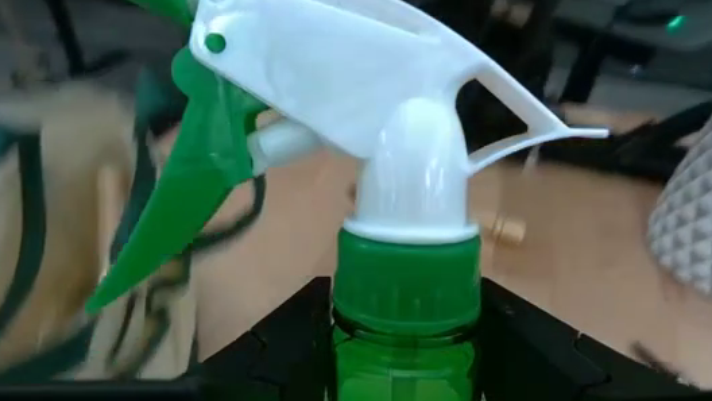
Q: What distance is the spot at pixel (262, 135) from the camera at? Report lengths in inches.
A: Estimated at 3.2in.
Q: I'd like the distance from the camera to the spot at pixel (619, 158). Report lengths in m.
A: The camera is 0.484m from the spot at pixel (619, 158).
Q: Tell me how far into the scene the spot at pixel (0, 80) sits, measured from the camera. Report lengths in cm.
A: Roughly 250.2cm.
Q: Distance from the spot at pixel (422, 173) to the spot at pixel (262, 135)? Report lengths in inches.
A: It's about 1.2in.
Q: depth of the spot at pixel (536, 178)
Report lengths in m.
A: The camera is 0.480m from the spot at pixel (536, 178).
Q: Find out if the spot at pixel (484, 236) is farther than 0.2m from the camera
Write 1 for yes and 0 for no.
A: 1
